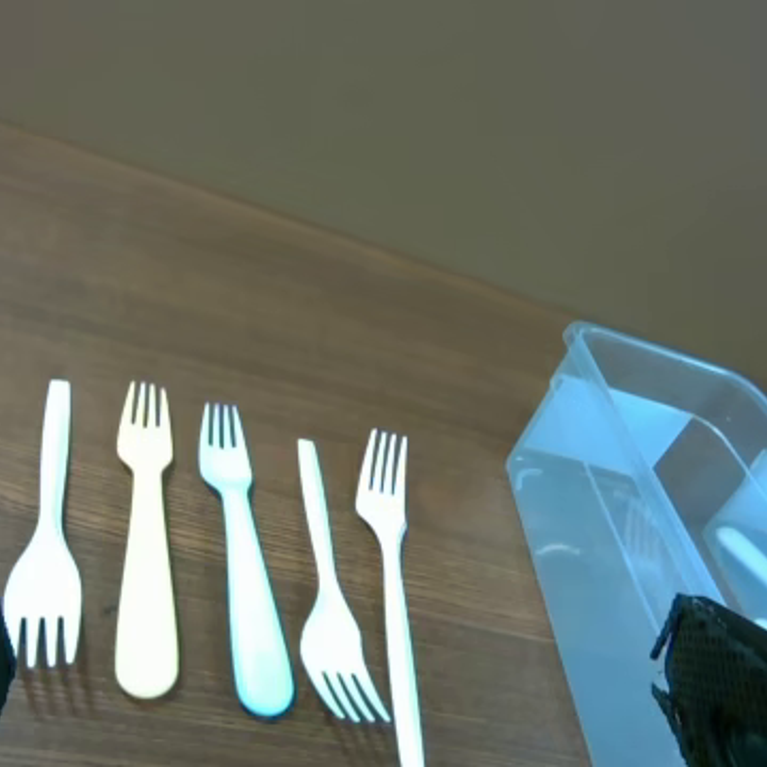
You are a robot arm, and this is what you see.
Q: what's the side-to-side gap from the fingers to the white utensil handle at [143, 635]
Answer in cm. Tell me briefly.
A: 7.3 centimeters left.
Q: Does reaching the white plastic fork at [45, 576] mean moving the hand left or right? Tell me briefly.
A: Left!
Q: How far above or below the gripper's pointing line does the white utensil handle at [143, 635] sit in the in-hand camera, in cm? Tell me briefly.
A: Estimate: 12.3 centimeters down.
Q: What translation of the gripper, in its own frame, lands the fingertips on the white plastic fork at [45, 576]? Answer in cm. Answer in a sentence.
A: It's 11.1 centimeters left, 10.6 centimeters down and 13.0 centimeters forward in the gripper's frame.
